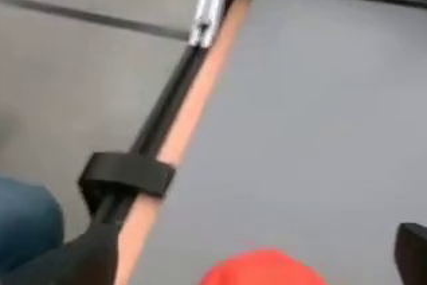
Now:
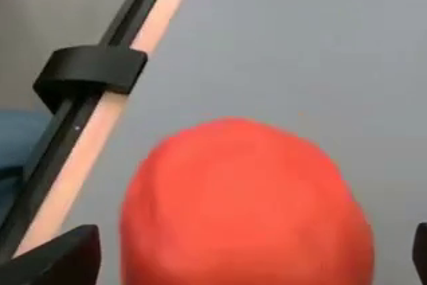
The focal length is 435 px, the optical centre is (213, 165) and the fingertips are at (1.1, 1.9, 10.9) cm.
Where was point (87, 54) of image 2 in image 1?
[121, 160]
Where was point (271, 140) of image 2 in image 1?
[303, 273]
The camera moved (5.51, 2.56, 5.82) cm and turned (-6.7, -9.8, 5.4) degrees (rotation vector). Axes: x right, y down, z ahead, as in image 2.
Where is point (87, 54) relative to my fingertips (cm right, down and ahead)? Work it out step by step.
Match in image 1: (121, 160)
Lens distortion: small
Corrected for the turn = (121, 160) rotated by (6.7, 9.8, -5.4) degrees = (194, 115)
Shift in x = 194 - 87 = 107 px
Pixels from centre = 194 - 213 = -19 px
Depth = (focal length * move right - pixels from centre * move ahead) / shift = (435 * 5.51 - (-19) * 5.82) / 107 = (2396.85 - (-110.58)) / 107 = 2507.43 / 107 = 23.4 cm
Right of the camera = (x - centre x) * depth / focal length = (87 - 213) * 23.4 / 435 = -6.8 cm
Down from the camera = (y - centre y) * depth / focal length = (54 - 165) * 23.4 / 435 = -6.0 cm
Offset = (right, down, depth) - fingertips = (-6.8, -6.0, 23.4) - (1.1, 1.9, 10.9) = (-7.9, -7.9, 12.5) cm
Would the fingertips close on that exact spot? no
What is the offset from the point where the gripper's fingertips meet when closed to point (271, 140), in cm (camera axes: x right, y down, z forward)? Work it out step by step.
Match in image 1: (303, 273)
Lens distortion: small
Corrected for the turn = (303, 273) rotated by (6.7, 9.8, -5.4) degrees = (389, 212)
Shift in x = 389 - 271 = 118 px
Pixels from centre = 389 - 213 = 176 px
Depth = (focal length * move right - pixels from centre * move ahead) / shift = (435 * 5.51 - 176 * 5.82) / 118 = (2396.85 - 1024.32) / 118 = 1372.53 / 118 = 11.6 cm
Right of the camera = (x - centre x) * depth / focal length = (271 - 213) * 11.6 / 435 = 1.5 cm
Down from the camera = (y - centre y) * depth / focal length = (140 - 165) * 11.6 / 435 = -0.7 cm
Offset = (right, down, depth) - fingertips = (1.5, -0.7, 11.6) - (1.1, 1.9, 10.9) = (0.4, -2.6, 0.7) cm
Would the fingertips close on that exact spot? no
